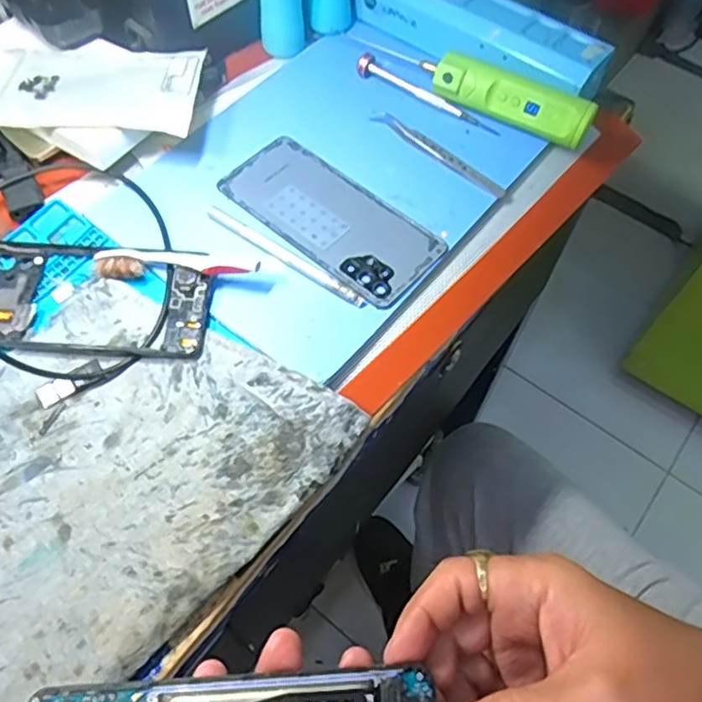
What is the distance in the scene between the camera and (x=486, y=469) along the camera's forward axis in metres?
0.614

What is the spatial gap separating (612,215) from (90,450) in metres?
1.465

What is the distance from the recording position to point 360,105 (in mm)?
497

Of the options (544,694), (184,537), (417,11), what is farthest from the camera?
(417,11)

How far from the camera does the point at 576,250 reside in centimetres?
150.1

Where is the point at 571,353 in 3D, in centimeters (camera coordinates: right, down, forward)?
(49.0, 0.6, 143.1)

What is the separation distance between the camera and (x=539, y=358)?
1.388 meters

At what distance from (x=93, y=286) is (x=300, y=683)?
26.5cm

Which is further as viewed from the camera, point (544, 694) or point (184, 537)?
point (184, 537)

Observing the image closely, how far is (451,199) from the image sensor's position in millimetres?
451

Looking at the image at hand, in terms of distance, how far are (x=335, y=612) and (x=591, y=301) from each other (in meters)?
0.908

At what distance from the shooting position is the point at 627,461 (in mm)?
1260

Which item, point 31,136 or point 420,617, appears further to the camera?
point 31,136

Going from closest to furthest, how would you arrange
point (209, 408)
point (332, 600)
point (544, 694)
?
1. point (544, 694)
2. point (209, 408)
3. point (332, 600)

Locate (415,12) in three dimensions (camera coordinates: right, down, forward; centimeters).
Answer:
(5.2, -27.2, 51.6)

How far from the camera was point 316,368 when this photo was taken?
37.9 cm

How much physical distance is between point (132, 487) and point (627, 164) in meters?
1.507

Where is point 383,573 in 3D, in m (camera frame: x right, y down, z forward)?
(0.052, 0.352, 1.012)

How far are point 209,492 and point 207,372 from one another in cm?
7.2

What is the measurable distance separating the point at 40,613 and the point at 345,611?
0.840m

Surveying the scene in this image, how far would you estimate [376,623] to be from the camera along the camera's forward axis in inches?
42.13

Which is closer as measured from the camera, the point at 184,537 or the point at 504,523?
the point at 184,537

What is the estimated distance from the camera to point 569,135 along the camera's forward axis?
46.4cm
